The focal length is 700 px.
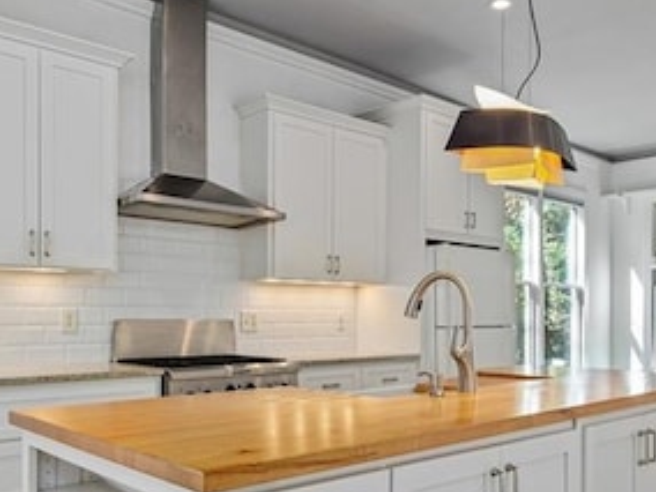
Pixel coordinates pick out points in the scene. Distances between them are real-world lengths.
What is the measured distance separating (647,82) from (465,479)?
4.64m

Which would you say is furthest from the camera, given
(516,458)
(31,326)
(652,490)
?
(31,326)

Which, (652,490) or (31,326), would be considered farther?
(31,326)

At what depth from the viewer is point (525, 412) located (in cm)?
175

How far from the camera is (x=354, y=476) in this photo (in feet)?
4.46

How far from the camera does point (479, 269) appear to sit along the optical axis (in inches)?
192

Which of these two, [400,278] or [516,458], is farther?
[400,278]

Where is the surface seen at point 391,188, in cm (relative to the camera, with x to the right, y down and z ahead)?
(44, -37, 475)

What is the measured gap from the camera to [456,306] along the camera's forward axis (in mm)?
4728

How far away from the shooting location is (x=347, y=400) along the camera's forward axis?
2.07m

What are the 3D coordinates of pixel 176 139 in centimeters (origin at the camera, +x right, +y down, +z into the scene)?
(-80, -56, 397)

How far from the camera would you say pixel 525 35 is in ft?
14.7

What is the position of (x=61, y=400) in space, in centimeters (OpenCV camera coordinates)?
(-113, 67, 305)

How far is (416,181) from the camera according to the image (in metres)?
4.58

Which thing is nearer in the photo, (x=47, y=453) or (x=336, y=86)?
(x=47, y=453)

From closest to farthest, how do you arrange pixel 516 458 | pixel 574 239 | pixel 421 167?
pixel 516 458, pixel 421 167, pixel 574 239

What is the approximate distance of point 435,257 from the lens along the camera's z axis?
457cm

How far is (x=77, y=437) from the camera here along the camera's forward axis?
1509 millimetres

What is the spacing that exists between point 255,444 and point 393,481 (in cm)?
30

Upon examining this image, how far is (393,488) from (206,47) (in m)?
3.32

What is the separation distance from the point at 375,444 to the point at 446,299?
134 inches

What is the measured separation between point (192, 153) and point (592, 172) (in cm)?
502

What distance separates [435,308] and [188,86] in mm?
2037
